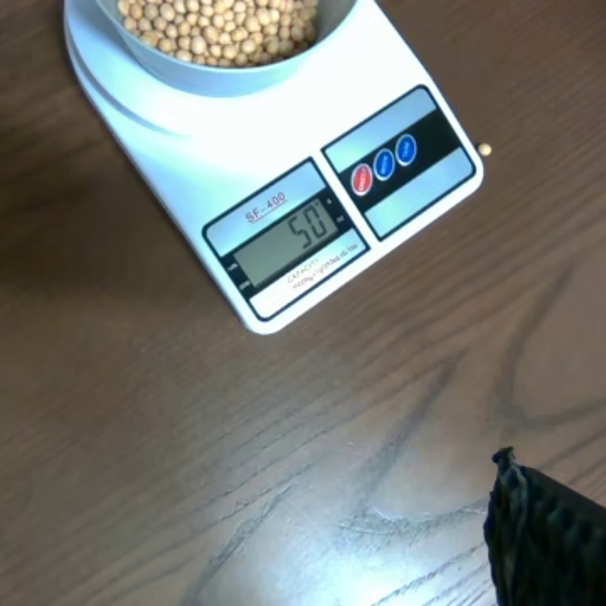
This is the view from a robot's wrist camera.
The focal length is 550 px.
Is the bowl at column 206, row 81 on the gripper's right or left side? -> For the bowl, it's left.
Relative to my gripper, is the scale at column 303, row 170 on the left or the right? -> For the scale, it's right.
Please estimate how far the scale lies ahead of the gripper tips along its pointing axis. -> 20.1 centimetres or so.
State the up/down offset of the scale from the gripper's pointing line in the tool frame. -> Looks like 1.2 centimetres up.
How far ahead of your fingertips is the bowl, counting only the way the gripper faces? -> About 16.5 centimetres, forward only.
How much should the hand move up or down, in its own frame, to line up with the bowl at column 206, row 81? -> It's 5.6 centimetres up in the gripper's frame.
